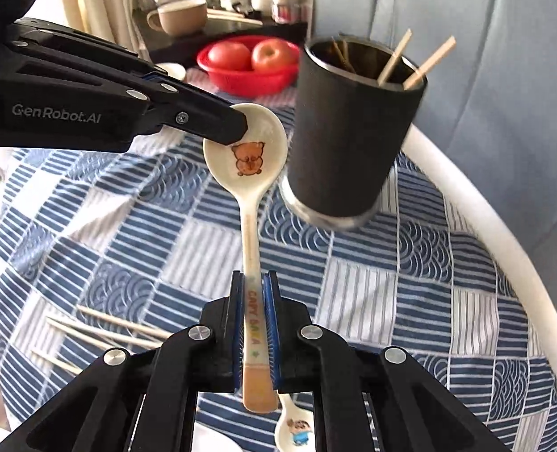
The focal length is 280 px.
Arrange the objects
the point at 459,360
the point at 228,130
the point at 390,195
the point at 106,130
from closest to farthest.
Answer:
the point at 106,130 < the point at 228,130 < the point at 459,360 < the point at 390,195

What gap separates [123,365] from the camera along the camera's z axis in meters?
0.059

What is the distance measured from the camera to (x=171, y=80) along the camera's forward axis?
0.101 metres

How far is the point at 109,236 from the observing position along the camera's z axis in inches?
10.15

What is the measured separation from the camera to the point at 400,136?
19.9 centimetres

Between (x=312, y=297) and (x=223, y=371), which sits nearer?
(x=223, y=371)

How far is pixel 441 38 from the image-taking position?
0.852 ft

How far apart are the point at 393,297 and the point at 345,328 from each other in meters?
0.059

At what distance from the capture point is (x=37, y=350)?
0.177m

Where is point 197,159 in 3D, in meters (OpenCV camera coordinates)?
(-0.100, -0.083, 0.325)

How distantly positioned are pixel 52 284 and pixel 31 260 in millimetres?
55

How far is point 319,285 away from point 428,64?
21.2cm

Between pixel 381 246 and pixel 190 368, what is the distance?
0.250m

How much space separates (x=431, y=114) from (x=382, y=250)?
242 millimetres

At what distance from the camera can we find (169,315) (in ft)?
0.732

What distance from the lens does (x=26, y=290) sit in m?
0.208

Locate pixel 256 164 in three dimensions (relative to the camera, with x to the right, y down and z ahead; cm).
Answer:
(-1.1, -3.2, 14.0)

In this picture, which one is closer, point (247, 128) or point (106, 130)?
point (106, 130)

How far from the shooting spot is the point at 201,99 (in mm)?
104

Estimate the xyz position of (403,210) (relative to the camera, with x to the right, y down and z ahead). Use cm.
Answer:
(15.0, -1.7, 30.5)

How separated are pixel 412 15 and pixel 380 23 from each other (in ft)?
0.237

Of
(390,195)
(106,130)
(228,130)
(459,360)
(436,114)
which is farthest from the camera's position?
(436,114)

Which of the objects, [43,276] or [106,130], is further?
[43,276]
